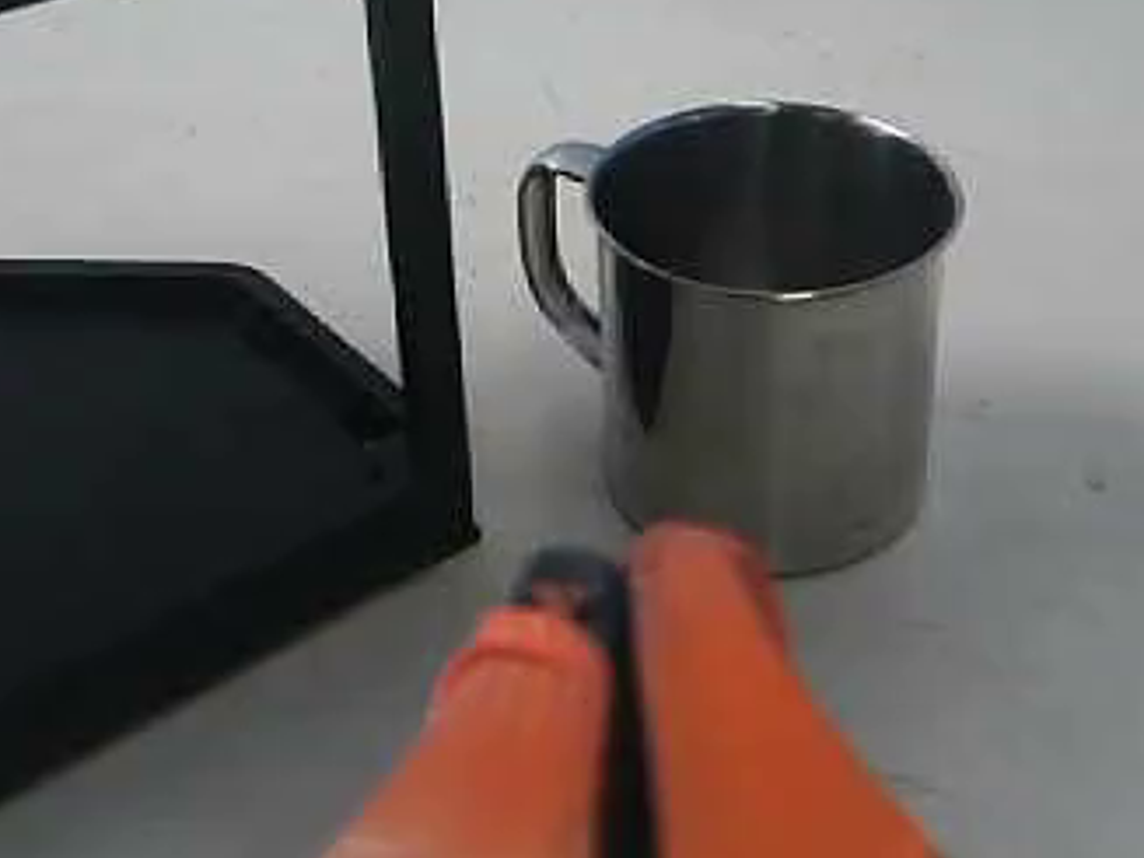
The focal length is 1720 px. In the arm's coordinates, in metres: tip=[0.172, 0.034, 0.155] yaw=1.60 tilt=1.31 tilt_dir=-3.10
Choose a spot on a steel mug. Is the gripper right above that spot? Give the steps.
Steel mug: pixel (778, 327)
Going straight down, the gripper lands: below the picture
Error right in the picture ≈ 0.026 m
Error up in the picture ≈ 0.196 m
Picture right, in the arm's axes = (cos(yaw), sin(yaw)) = (cos(1.60), sin(1.60)) = (-0.029, 1.000)
Picture up, in the arm's axes = (-sin(yaw), cos(yaw)) = (-1.000, -0.029)
Move = error right × picture right + error up × picture up = 0.026 × (-0.029, 1.000) + 0.196 × (-1.000, -0.029) = (-0.197, 0.020) m
Target = tip + move = (0.172, 0.034) + (-0.197, 0.020) = (-0.025, 0.054) m
Length of the move = √((-0.197)² + 0.020²) = 0.198 m
Lined up (within 0.02 m)? 0.198 ≥ 0.02, so no
